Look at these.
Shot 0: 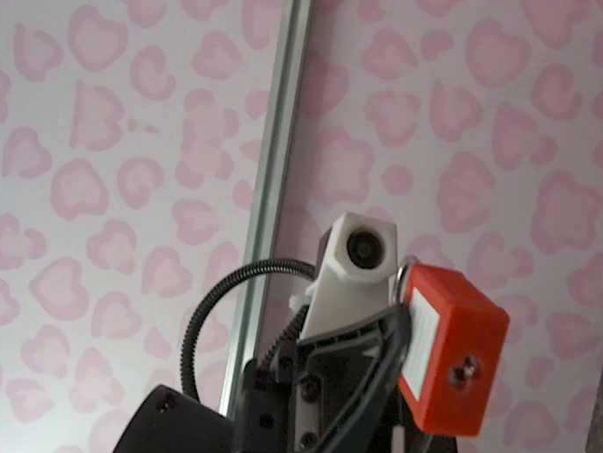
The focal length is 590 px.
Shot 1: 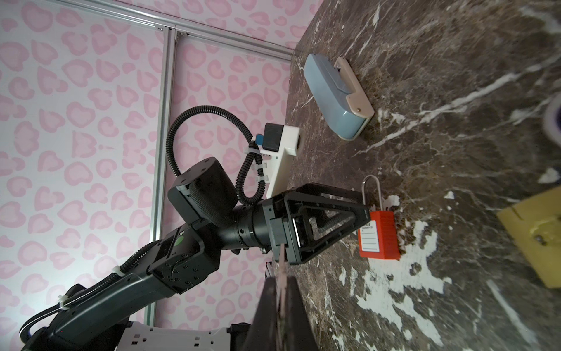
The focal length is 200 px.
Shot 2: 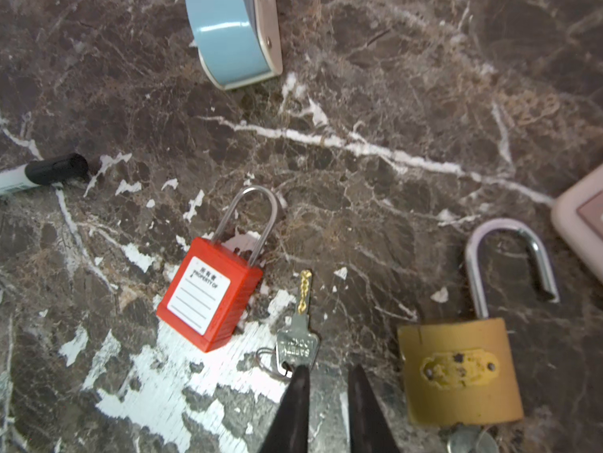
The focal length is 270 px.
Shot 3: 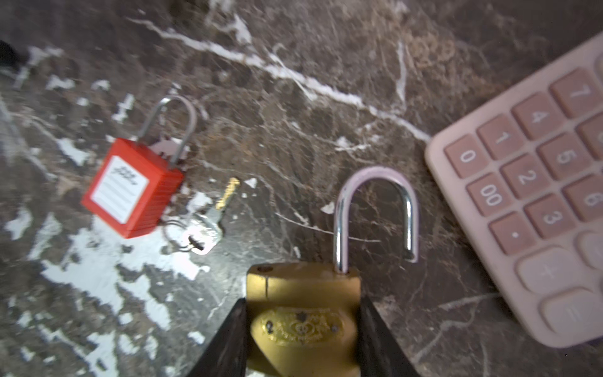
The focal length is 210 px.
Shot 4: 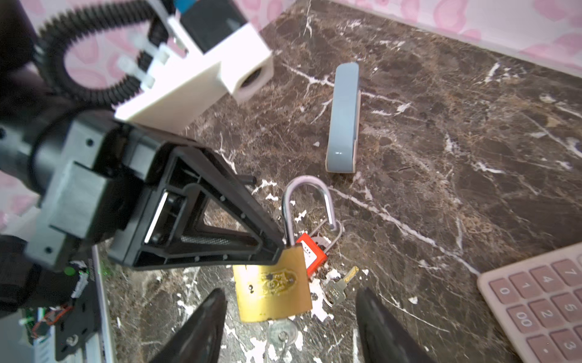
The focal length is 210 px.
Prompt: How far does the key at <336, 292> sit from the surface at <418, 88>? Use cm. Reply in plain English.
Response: They're about 31.5 centimeters apart.

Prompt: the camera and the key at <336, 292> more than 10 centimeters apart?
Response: yes

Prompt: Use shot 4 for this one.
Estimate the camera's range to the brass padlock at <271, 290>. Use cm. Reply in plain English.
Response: Somewhere near 12.9 centimeters.

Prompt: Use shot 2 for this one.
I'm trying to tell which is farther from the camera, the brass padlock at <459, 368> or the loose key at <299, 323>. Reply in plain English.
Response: The farther one is the loose key.

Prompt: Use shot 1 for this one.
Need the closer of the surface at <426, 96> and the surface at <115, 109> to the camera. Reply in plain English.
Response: The surface at <426, 96> is nearer the lens.

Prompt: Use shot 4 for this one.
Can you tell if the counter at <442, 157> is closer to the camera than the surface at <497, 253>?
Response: no

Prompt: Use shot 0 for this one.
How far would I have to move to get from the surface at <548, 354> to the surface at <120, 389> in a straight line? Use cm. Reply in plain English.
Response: Roughly 52.0 centimeters in a straight line.

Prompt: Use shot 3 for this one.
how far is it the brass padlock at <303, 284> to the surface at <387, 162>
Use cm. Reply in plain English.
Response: 8.5 centimeters or so.

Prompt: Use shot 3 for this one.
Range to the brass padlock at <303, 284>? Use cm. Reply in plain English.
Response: I'd estimate 8.4 centimeters.

